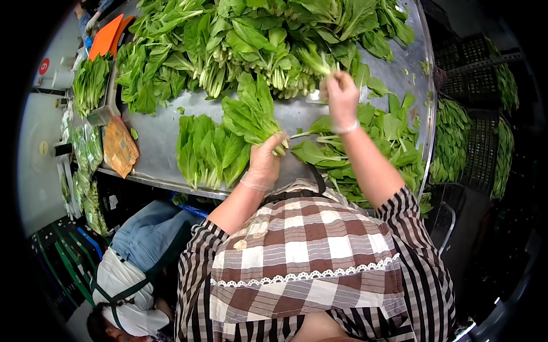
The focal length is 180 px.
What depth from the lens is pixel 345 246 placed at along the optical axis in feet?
0.672

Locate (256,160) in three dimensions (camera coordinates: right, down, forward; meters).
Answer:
(-0.059, -0.027, 0.368)

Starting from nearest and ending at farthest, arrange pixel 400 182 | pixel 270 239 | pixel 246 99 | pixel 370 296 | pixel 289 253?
1. pixel 370 296
2. pixel 289 253
3. pixel 270 239
4. pixel 400 182
5. pixel 246 99

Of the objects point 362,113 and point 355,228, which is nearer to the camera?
point 355,228

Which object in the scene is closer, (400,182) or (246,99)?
(400,182)

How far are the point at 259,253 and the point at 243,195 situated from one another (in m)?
0.154

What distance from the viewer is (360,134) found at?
315 mm

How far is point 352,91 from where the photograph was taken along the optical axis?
306mm

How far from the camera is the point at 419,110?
18.19 inches

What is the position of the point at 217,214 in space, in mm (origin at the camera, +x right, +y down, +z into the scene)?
(-139, 87, 340)

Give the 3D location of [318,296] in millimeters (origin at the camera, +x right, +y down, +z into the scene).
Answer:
(38, 134, 154)

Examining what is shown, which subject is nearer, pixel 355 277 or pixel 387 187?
pixel 355 277

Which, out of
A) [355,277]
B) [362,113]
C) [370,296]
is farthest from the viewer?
[362,113]

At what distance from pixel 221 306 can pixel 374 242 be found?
0.690 feet

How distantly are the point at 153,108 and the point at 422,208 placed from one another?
1.415 meters

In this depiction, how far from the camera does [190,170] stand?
0.497 metres

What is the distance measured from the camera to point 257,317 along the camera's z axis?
140 millimetres

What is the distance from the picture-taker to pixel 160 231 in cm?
71.2

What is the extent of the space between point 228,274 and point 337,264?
0.139m

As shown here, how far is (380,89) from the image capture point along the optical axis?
45.5 cm

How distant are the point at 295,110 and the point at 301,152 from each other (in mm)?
127

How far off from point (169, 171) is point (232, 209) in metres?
0.376

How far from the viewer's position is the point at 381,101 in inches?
18.52
